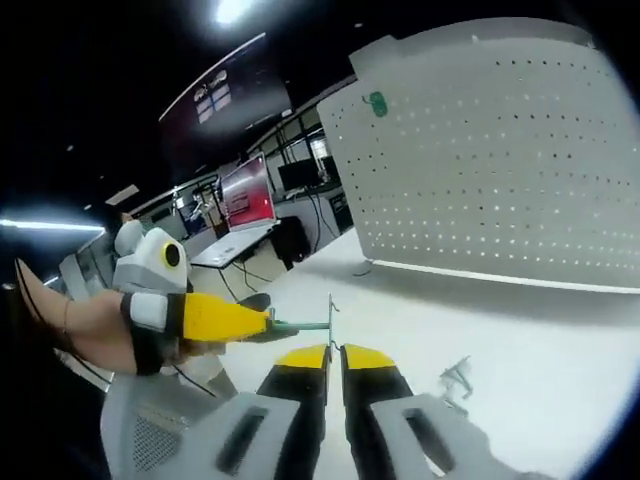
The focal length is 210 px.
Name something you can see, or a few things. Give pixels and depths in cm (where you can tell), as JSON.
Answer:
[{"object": "white perforated pegboard", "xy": [500, 170], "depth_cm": 20.8}, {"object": "thin green wire hook", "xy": [312, 326]}, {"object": "white desk", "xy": [520, 330]}]

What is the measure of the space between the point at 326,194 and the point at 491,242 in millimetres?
2095

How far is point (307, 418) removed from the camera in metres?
0.05

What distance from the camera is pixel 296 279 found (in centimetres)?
53.2

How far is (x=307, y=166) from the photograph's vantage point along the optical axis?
287.9cm

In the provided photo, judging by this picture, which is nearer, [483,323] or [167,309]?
[167,309]

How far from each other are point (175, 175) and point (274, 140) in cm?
490.8

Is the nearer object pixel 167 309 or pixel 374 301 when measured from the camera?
pixel 167 309

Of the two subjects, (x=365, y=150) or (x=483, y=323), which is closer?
(x=483, y=323)

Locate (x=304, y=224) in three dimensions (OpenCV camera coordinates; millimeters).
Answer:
(-352, -263, 2636)

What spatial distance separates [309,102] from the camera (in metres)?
3.65

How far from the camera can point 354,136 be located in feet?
1.16

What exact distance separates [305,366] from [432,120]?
1.065 feet

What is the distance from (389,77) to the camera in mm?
244

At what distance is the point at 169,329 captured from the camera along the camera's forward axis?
0.10m

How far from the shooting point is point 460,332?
227mm

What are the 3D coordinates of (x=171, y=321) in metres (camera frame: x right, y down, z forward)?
(-0.104, 0.049, 0.101)

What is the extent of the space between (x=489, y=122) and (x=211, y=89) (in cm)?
79.7
